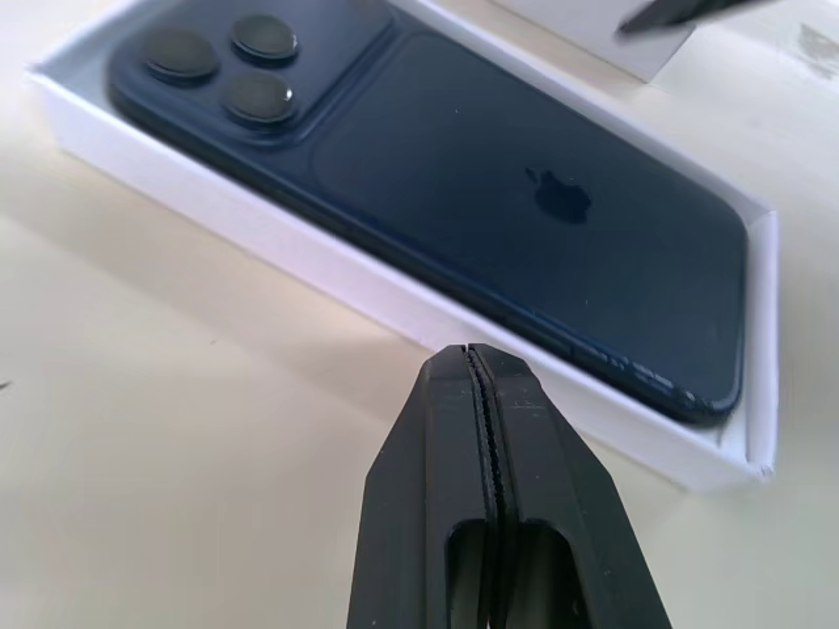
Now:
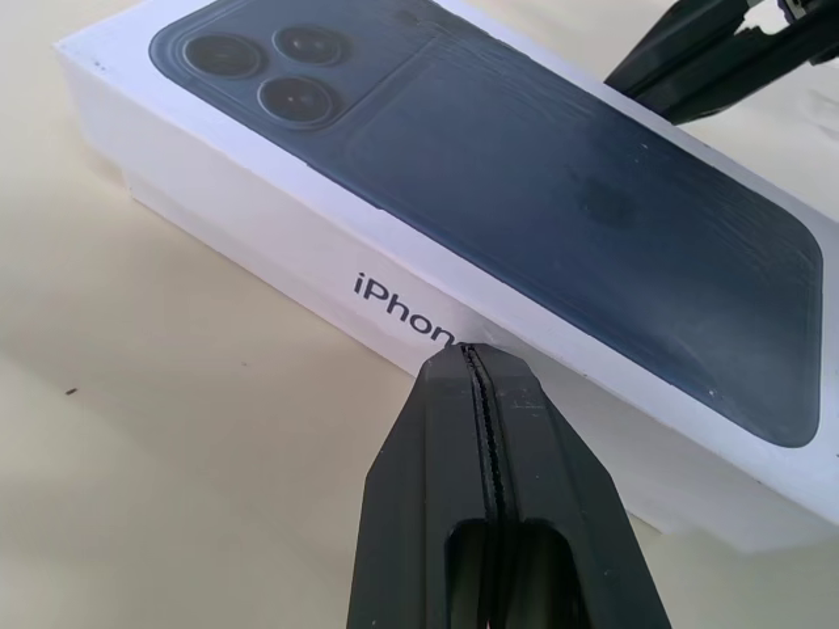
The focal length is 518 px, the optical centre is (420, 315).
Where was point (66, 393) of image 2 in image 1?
[4, 384]
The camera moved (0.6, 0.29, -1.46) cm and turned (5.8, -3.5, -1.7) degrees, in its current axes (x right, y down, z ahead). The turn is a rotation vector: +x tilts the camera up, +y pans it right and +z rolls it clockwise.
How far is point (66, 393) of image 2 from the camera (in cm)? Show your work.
Same point in image 1: (4, 384)
Lens distortion: too large to triangulate
Depth by eye ≈ 10.7 cm
